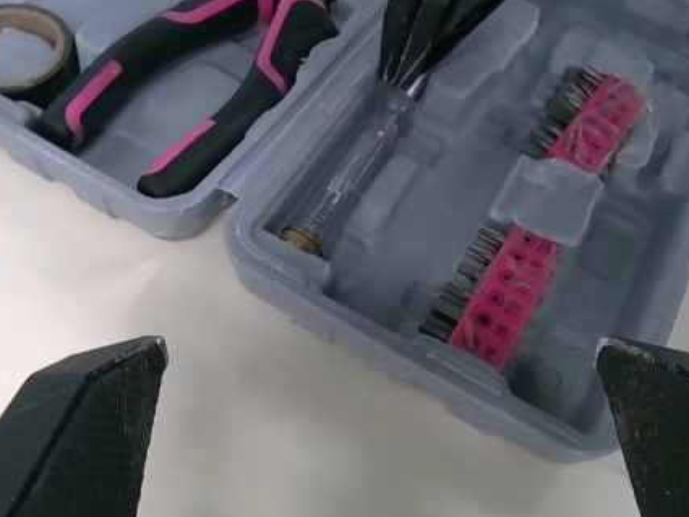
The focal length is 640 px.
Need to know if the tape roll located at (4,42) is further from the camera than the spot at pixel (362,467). yes
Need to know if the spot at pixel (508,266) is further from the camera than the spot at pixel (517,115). no
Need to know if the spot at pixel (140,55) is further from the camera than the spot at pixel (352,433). yes
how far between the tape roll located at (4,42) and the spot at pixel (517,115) about 17.4 centimeters
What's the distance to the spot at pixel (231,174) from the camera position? about 18.6 centimeters
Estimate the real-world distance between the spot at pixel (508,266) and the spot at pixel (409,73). about 7.2 centimeters
